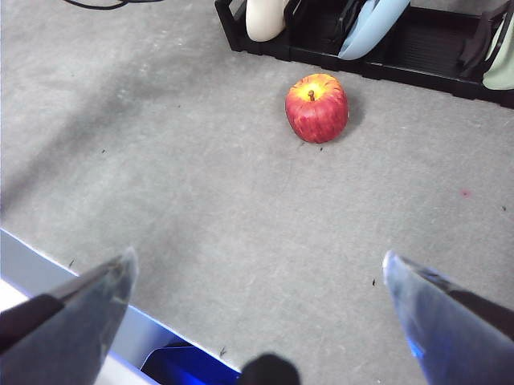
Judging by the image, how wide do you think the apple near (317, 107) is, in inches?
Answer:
2.6 in
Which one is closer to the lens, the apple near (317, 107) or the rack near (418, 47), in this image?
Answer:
The apple
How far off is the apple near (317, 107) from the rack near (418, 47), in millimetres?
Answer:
183 mm
